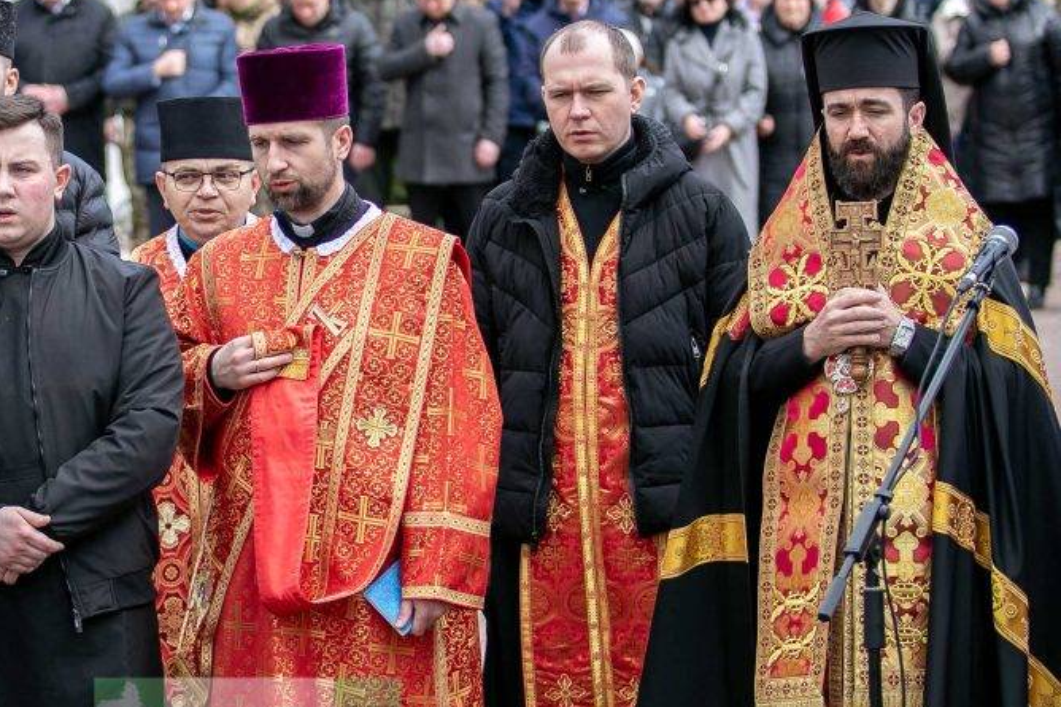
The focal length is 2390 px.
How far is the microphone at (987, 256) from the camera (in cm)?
491.4
